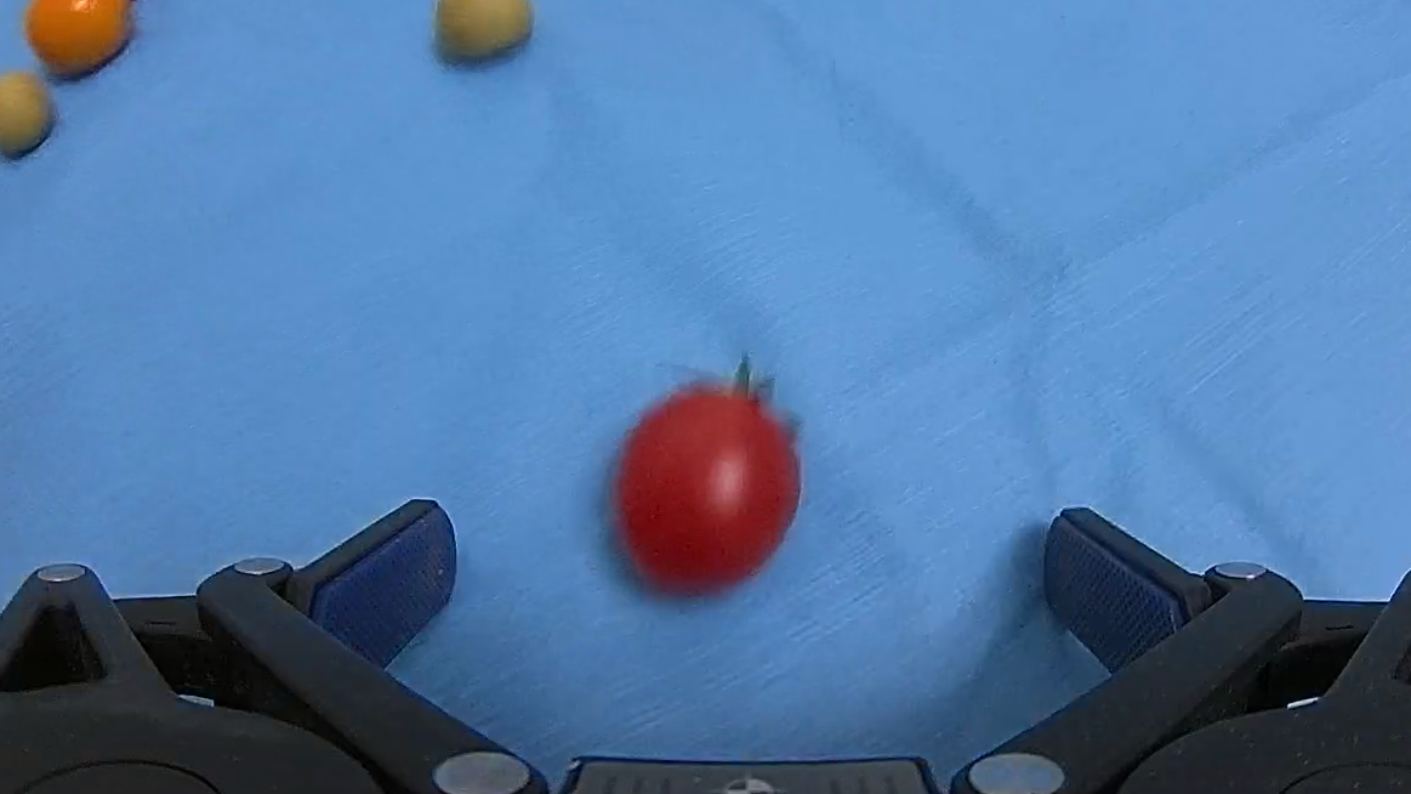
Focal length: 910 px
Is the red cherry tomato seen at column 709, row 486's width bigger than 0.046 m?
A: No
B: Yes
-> A: No
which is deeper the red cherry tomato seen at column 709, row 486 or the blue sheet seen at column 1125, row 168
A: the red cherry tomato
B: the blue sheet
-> B: the blue sheet
